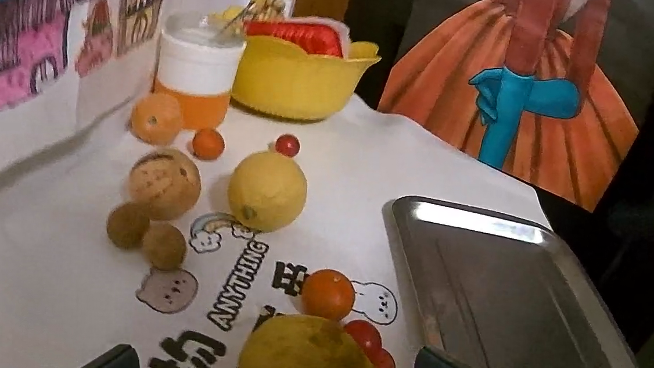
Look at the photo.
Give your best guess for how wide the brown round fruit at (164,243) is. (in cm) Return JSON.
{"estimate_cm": 2.6}
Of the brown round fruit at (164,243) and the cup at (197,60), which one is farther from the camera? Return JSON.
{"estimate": "cup"}
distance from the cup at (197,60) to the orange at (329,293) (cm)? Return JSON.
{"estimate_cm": 24.9}
